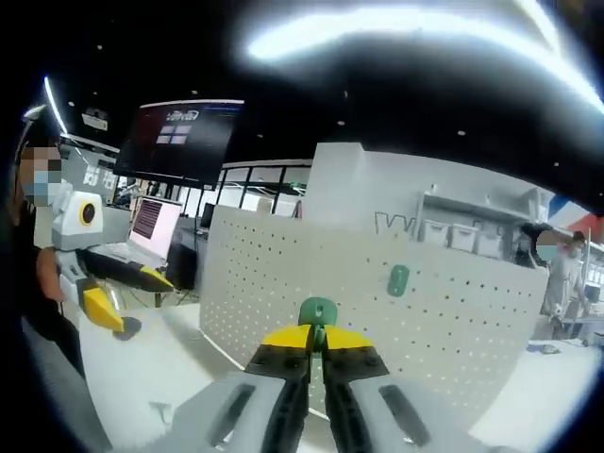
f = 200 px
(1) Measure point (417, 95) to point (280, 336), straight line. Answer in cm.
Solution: 235 cm
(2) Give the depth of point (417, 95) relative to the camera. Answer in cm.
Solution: 153 cm
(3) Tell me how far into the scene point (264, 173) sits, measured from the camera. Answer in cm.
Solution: 448 cm
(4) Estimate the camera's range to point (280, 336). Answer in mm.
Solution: 87 mm
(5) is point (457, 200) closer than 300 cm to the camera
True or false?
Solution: true
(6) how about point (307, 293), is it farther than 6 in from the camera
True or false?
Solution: true
